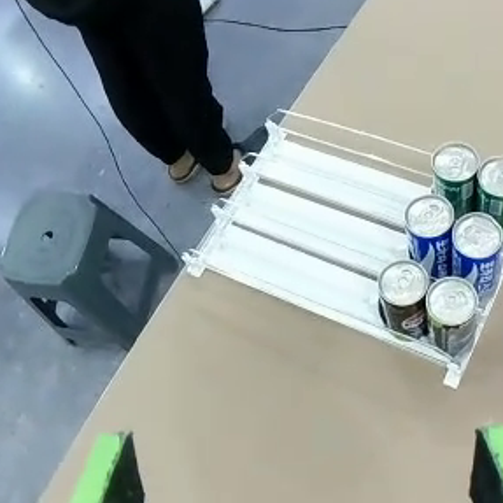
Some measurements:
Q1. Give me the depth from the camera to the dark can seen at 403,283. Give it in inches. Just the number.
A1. 25

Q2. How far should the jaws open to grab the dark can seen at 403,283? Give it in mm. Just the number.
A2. 44

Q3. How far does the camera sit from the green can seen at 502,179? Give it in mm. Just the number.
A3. 640

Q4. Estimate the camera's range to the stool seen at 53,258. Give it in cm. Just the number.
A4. 147

